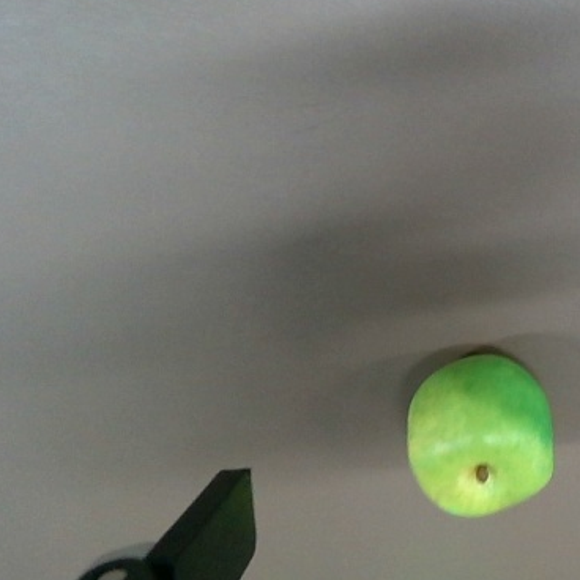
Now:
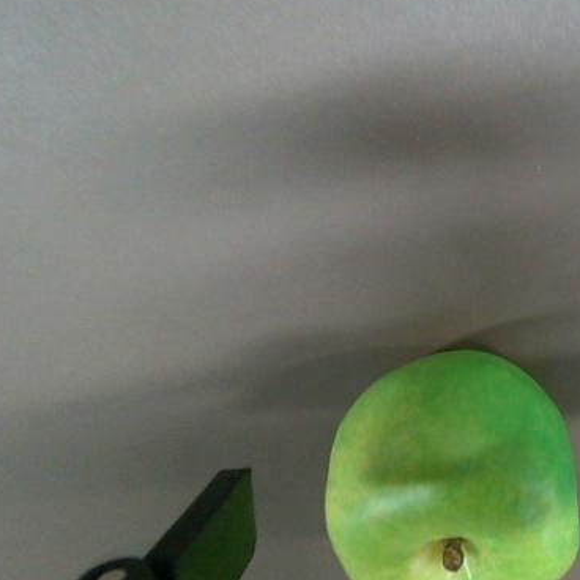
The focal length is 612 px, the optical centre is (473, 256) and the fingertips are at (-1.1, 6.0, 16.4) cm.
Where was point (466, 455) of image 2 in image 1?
[490, 421]
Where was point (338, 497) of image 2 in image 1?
[417, 442]
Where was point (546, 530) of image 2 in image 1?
[534, 459]
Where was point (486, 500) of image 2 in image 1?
[501, 445]
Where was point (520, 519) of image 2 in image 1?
[521, 453]
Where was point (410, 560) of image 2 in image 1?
[458, 476]
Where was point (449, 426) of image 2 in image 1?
[481, 405]
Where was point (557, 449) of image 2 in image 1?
[541, 415]
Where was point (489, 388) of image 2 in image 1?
[504, 380]
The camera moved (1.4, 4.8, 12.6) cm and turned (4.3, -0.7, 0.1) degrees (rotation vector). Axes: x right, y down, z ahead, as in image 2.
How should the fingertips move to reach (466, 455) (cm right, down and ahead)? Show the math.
In image 1: (490, 421)
Lens distortion: small
Without the rotation = (490, 421) rotated by (-4.3, 0.7, -0.1) degrees = (498, 471)
Parallax in x = 498 - 466 = 32 px
Pixels from centre = 498 - 473 = 25 px
Depth = (focal length * move right - pixels from centre * move ahead) / parallax = (612 * 1.4 - 25 * 12.6) / 32 = (856.8 - 315) / 32 = 541.8 / 32 = 16.9 cm
Right of the camera = (x - centre x) * depth / focal length = (466 - 473) * 16.9 / 612 = -0.2 cm
Down from the camera = (y - centre y) * depth / focal length = (455 - 256) * 16.9 / 612 = 5.5 cm
Offset = (right, down, depth) - fingertips = (-0.2, 5.5, 16.9) - (-1.1, 6.0, 16.4) = (0.9, -0.5, 0.5) cm
Between the fingers? maybe
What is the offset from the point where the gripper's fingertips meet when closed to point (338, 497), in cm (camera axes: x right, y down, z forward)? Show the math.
In image 1: (417, 442)
Lens distortion: small
Without the rotation = (417, 442) rotated by (-4.3, 0.7, -0.1) degrees = (424, 493)
Parallax in x = 424 - 338 = 86 px
Pixels from centre = 424 - 473 = -49 px
Depth = (focal length * move right - pixels from centre * move ahead) / parallax = (612 * 1.4 - (-49) * 12.6) / 86 = (856.8 - (-617.4)) / 86 = 1474.2 / 86 = 17.1 cm
Right of the camera = (x - centre x) * depth / focal length = (338 - 473) * 17.1 / 612 = -3.8 cm
Down from the camera = (y - centre y) * depth / focal length = (497 - 256) * 17.1 / 612 = 6.7 cm
Offset = (right, down, depth) - fingertips = (-3.8, 6.7, 17.1) - (-1.1, 6.0, 16.4) = (-2.7, 0.7, 0.7) cm
Between the fingers? maybe
